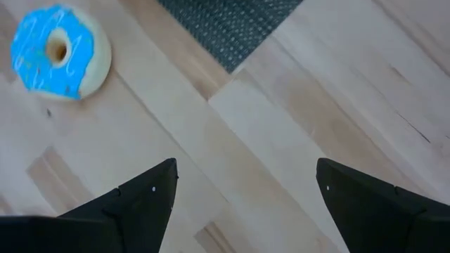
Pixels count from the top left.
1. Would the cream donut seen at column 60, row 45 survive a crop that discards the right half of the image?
yes
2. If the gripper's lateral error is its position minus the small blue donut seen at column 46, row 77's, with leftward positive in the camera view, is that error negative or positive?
negative
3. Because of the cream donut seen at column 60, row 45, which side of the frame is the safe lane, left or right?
right
